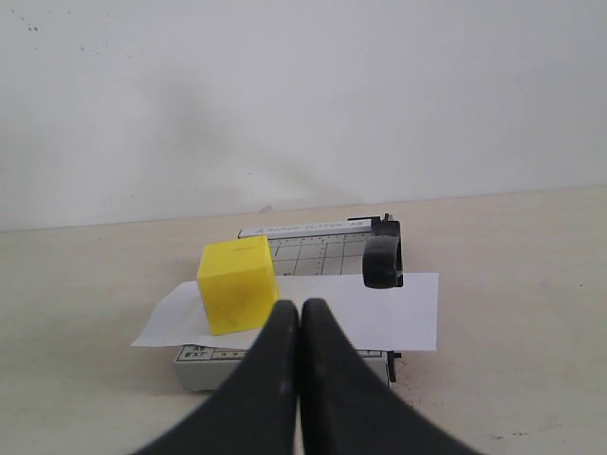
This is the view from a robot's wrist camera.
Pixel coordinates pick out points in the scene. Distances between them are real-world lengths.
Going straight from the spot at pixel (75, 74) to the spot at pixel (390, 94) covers four hundred fifty-five millimetres.
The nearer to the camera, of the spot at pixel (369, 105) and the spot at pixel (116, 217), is the spot at pixel (369, 105).
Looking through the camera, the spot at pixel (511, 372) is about three hundred seventy-one millimetres away.
